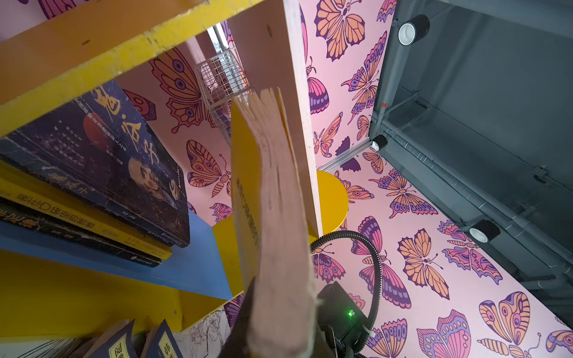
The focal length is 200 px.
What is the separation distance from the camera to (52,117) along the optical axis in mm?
160

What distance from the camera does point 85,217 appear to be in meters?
0.187

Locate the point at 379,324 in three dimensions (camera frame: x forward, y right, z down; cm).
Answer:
(69.0, 35.8, 48.0)

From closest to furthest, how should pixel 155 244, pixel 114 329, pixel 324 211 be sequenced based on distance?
pixel 155 244 → pixel 114 329 → pixel 324 211

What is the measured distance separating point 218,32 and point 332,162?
75.9 cm

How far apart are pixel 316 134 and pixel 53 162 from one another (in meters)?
0.748

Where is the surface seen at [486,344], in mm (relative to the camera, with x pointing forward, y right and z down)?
(615, 645, 484)

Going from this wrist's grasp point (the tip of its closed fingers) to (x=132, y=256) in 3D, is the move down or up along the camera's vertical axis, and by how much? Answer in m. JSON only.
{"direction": "down", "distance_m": 0.043}

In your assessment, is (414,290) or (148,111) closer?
(148,111)

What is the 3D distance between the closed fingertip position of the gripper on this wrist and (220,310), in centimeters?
76.6

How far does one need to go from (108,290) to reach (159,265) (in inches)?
5.80

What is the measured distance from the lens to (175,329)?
46.3 centimetres

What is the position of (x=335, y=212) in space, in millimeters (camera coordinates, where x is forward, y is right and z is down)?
(537, 160, 94)

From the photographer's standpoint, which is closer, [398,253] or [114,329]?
[114,329]

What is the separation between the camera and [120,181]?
211 mm

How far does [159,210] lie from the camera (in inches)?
10.29

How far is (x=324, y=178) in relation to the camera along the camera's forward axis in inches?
23.39

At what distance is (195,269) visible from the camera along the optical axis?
1.302 ft

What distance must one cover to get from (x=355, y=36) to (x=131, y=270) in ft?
2.412

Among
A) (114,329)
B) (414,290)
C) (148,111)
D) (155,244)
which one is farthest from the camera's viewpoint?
(414,290)

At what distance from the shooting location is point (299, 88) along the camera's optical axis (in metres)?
0.185

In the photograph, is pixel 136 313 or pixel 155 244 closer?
pixel 155 244

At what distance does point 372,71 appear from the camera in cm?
73.3

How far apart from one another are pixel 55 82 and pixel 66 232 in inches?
5.57

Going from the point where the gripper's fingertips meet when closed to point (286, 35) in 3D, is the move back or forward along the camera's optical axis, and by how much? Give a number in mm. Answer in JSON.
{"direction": "forward", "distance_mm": 61}

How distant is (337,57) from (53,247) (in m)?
0.707

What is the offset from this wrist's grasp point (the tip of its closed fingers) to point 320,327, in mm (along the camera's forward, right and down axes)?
(-28, 16, -4)
